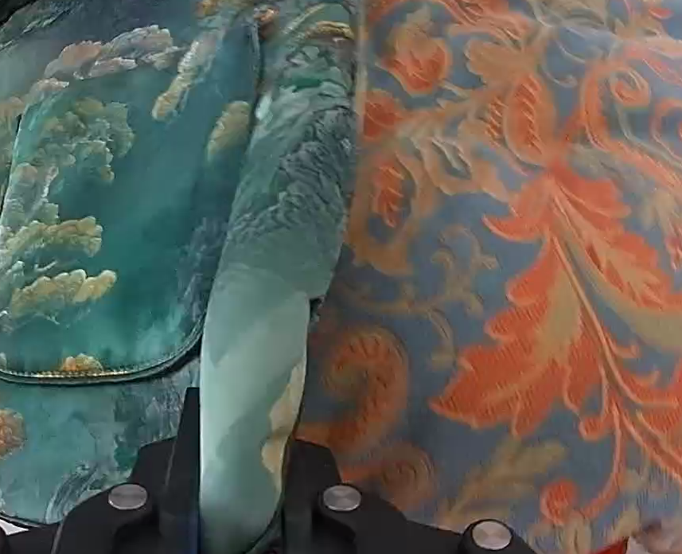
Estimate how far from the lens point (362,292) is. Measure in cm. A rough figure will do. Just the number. 15
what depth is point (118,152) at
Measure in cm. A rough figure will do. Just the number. 18
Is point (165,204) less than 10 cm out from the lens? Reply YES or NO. NO
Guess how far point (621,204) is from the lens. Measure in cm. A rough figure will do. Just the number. 16
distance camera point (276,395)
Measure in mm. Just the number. 89
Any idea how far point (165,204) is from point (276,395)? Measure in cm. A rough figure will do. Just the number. 11
